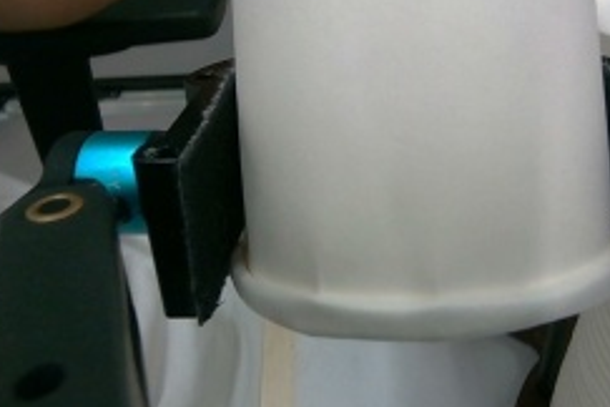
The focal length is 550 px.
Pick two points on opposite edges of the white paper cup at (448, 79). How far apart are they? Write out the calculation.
True size ≈ 5.7 cm
Opposite edges: (236, 84), (600, 77)
Apparent size = √((600 - 236)² + (84 - 77)²) = 364 px
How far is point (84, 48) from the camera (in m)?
0.396
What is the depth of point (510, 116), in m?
0.077
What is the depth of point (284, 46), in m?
0.079
